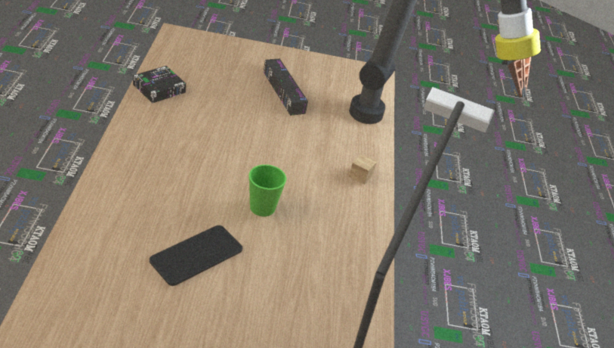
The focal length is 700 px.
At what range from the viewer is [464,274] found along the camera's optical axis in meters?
2.171

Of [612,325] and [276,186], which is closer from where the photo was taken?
[276,186]

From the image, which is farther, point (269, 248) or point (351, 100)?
point (351, 100)

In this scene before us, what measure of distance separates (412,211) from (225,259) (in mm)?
472

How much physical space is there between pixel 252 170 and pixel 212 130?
0.786 ft

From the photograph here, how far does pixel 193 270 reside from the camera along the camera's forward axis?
1187mm

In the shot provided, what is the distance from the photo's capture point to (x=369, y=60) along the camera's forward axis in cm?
154.5

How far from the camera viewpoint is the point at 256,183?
1.329 metres

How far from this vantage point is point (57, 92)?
2534mm

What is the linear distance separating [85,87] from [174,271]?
63.08 inches

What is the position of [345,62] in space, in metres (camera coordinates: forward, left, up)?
(1.804, -0.099, 0.287)

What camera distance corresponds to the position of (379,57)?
1513mm

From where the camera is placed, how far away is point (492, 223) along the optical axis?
2377mm

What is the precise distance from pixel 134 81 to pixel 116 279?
1.843 ft

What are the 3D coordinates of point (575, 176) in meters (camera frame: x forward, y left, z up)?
(2.661, -1.017, -0.010)

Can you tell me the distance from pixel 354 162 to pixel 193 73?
1.555 feet

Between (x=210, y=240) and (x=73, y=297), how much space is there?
0.251 meters

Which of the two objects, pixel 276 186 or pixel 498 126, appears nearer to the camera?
pixel 276 186

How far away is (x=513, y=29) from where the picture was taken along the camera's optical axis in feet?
4.453

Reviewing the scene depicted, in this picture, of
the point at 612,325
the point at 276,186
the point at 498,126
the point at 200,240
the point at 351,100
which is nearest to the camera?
the point at 200,240

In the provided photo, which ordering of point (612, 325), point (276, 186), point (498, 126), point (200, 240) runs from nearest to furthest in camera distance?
point (200, 240)
point (276, 186)
point (612, 325)
point (498, 126)

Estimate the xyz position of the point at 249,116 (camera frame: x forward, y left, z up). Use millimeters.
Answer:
(1558, 128, 127)

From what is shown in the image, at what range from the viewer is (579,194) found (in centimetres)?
257.9
